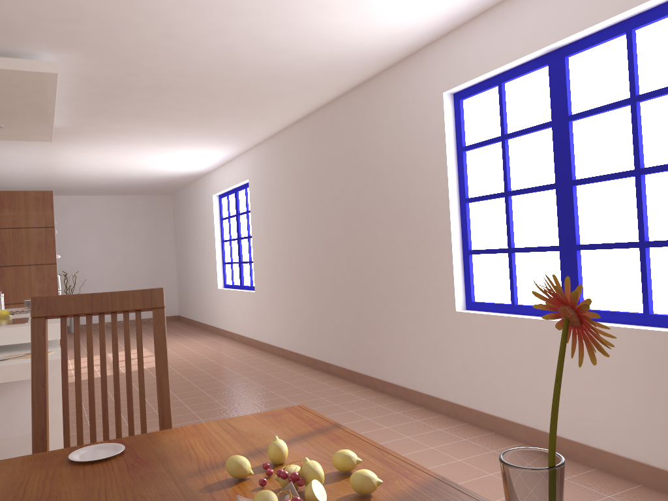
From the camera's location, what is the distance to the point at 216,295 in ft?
29.3

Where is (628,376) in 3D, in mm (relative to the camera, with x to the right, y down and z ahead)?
(1364, 581, 2678)

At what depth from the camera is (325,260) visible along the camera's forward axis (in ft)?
18.0

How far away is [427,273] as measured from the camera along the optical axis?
13.2 feet

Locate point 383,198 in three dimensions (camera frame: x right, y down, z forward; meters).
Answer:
(0.38, -0.40, 4.50)

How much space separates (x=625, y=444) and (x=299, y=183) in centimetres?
399

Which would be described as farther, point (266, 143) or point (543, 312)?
point (266, 143)

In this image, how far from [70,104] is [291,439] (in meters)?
4.46

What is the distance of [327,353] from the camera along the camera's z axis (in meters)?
5.52

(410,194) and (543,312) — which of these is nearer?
(543,312)

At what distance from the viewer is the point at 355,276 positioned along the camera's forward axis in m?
4.96

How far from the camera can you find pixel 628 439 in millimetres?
2694

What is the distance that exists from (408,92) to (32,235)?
14.5ft

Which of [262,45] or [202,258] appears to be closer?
[262,45]

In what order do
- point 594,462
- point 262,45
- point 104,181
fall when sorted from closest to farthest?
point 594,462
point 262,45
point 104,181

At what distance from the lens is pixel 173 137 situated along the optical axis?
631 centimetres

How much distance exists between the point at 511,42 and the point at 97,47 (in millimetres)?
2500

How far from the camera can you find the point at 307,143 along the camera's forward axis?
18.7ft

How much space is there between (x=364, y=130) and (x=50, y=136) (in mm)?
2925

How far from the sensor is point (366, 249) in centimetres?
477

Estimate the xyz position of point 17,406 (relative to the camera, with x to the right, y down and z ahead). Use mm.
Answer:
(-1897, 936, 3464)

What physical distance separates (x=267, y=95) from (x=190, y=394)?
263 centimetres

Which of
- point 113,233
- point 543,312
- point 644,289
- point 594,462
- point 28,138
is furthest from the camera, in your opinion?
point 113,233
